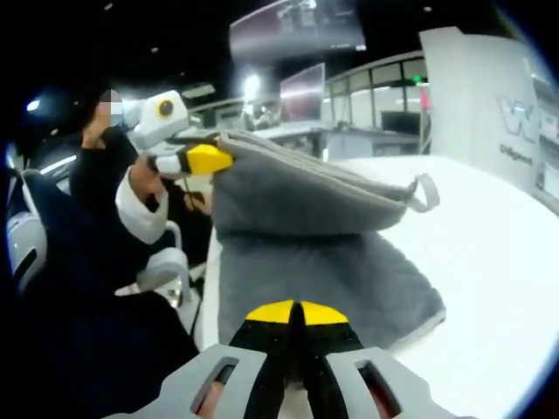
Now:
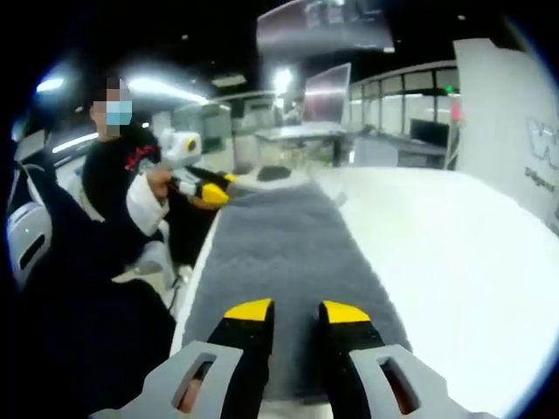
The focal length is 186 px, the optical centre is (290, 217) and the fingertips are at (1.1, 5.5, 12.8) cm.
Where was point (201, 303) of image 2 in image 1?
[225, 303]
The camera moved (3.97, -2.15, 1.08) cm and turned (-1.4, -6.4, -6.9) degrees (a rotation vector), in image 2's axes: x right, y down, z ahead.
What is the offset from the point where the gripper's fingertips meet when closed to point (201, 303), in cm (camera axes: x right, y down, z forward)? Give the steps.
Match in image 1: (225, 303)
Lens distortion: too large to triangulate
Estimated depth ≈ 14.8 cm
Right of the camera ≈ -8.5 cm
Down from the camera ≈ 8.2 cm
From the fingertips = (right, down, depth) − fingertips = (-8.5, 8.2, 14.8) − (1.1, 5.5, 12.8) = (-9.6, 2.7, 2.0) cm
Is that point where the fingertips would close? no
